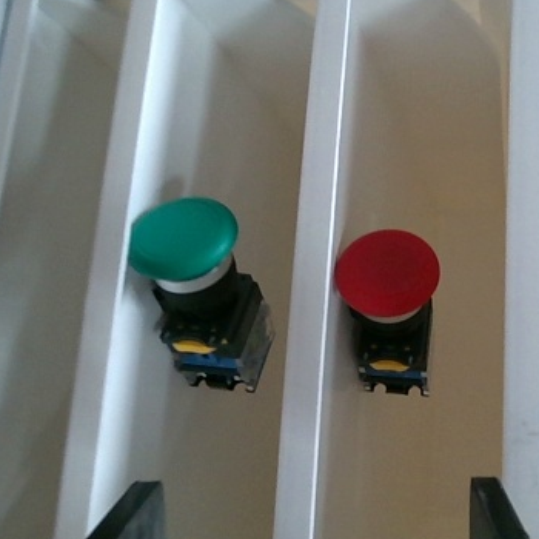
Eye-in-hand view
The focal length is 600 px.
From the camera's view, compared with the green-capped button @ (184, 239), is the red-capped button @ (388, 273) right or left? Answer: right
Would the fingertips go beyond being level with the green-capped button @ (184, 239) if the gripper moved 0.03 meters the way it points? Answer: no
